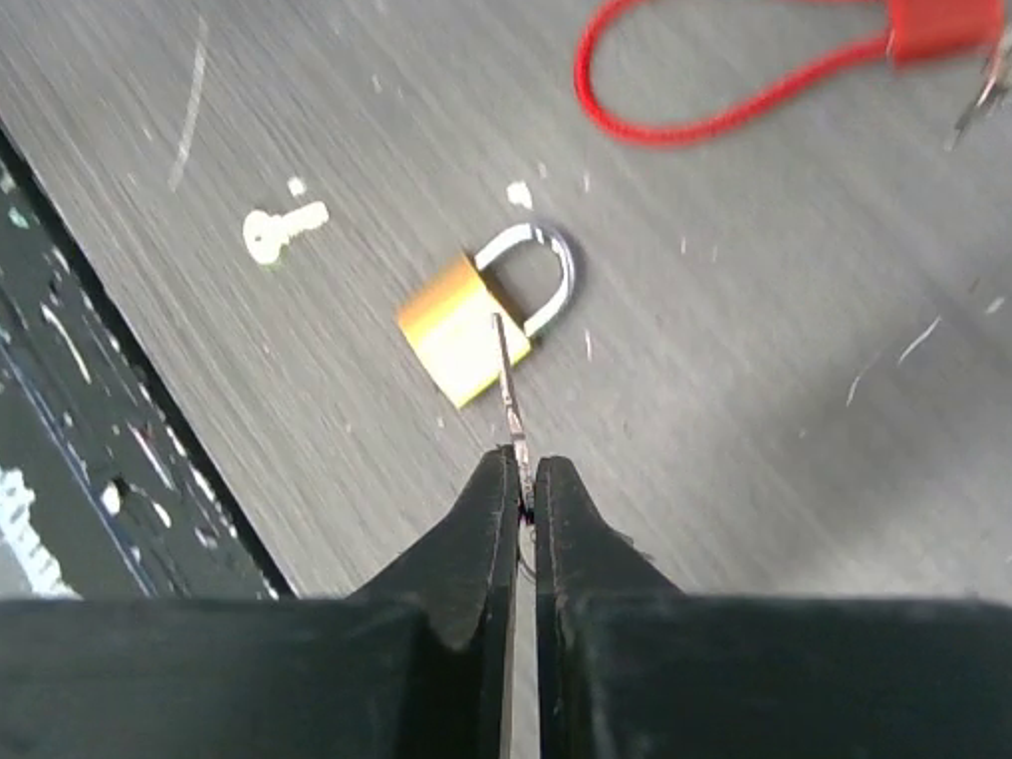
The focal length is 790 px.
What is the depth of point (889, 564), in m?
0.263
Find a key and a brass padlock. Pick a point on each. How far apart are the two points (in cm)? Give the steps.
Key: at (267, 230), depth ~ 34.9 cm
Brass padlock: at (445, 319), depth ~ 30.0 cm
Gap in the image plane ~ 9.6 cm
Depth gap = 34.9 - 30.0 = 4.9 cm
Total distance = sqrt(gap in the image plane**2 + depth gap**2) = sqrt(9.6**2 + 4.9**2) = 10.8 cm
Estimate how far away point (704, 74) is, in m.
0.281
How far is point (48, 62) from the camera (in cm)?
39.6
